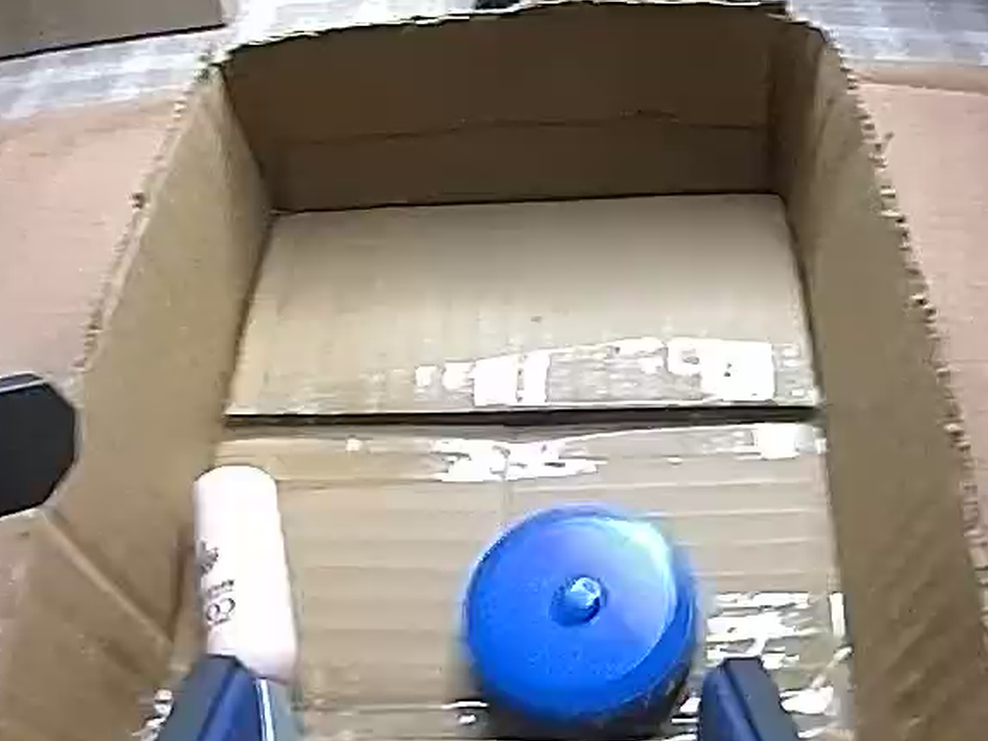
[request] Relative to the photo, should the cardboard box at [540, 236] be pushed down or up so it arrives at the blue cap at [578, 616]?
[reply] Down.
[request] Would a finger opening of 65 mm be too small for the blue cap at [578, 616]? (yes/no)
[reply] No.
